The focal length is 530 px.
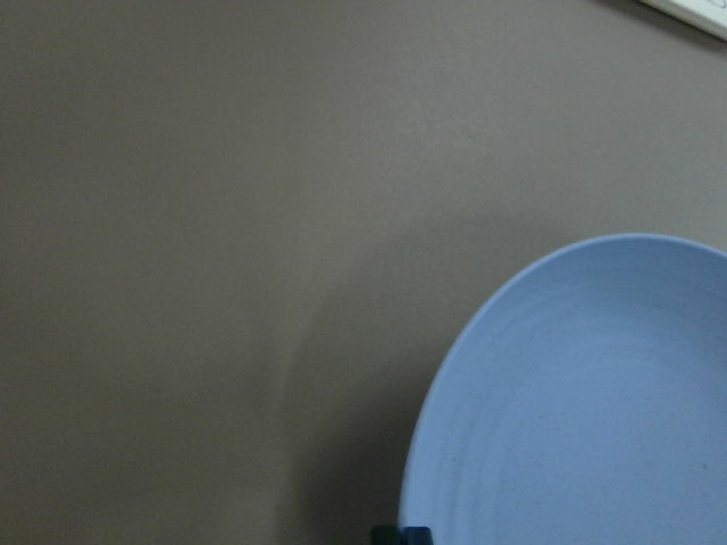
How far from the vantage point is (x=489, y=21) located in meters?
0.306

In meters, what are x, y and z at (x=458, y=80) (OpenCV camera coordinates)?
(0.051, -0.106, 0.287)

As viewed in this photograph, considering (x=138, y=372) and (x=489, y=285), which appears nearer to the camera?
(x=138, y=372)

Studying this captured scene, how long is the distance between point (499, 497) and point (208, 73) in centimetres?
21.7

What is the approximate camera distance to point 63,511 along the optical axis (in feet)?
0.587

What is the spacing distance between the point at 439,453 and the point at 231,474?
7.8cm

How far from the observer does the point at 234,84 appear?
0.801 ft

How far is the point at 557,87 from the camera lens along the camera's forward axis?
30.9cm

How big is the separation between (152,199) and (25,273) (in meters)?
0.054

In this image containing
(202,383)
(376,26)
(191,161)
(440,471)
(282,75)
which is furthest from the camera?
(376,26)

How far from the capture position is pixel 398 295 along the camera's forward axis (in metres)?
0.240

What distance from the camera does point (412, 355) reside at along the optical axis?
0.234 meters

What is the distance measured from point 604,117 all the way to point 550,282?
0.166 meters

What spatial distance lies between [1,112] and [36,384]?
109mm

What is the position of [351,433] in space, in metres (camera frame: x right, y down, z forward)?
(-0.005, 0.065, 0.216)

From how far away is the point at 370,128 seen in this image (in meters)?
0.261

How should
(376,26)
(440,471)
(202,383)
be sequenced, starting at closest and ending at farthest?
(440,471) → (202,383) → (376,26)

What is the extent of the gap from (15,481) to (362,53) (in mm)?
238

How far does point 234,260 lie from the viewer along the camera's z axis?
221 millimetres

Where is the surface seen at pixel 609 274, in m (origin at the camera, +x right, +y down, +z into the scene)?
(0.096, -0.001, 0.208)

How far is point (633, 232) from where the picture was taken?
0.299 m

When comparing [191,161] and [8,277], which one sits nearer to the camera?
[8,277]

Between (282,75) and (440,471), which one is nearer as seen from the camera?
(440,471)
